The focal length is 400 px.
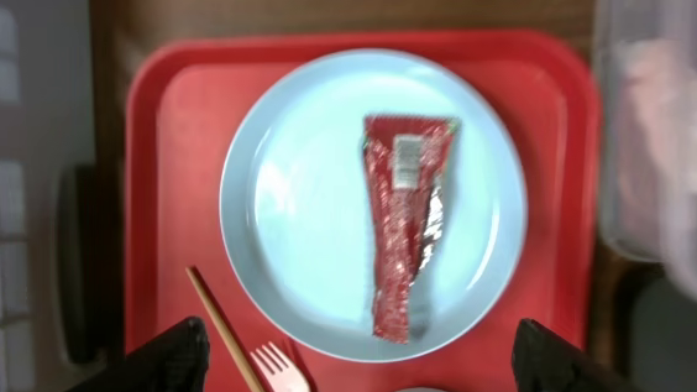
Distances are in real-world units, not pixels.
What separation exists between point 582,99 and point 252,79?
202 mm

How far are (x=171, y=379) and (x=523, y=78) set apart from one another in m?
0.230

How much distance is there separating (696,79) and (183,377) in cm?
26.5

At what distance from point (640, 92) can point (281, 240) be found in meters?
0.226

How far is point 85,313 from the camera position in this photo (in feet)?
1.005

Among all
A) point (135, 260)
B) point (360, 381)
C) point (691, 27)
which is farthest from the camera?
point (135, 260)

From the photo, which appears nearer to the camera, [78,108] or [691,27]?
[691,27]

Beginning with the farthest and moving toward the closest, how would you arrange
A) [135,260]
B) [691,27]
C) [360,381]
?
[135,260], [360,381], [691,27]

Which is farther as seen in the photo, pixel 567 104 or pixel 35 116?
pixel 35 116

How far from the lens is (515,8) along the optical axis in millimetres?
230

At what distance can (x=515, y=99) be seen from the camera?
0.763 ft

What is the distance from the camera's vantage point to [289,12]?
0.264 metres

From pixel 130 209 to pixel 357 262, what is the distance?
166 millimetres

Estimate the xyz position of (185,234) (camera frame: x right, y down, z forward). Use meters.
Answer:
(-0.117, 0.028, 0.293)

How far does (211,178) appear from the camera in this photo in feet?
0.931

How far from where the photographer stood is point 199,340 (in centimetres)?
9.1

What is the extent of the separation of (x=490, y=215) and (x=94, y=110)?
0.963 ft

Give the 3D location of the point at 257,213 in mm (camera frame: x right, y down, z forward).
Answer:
(-61, 11, 271)

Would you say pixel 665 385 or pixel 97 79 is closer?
pixel 665 385

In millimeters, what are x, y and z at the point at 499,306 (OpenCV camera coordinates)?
(92, 67, 242)

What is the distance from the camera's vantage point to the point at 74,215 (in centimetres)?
29.6

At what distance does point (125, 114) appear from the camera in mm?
299

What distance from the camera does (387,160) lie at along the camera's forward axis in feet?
0.786
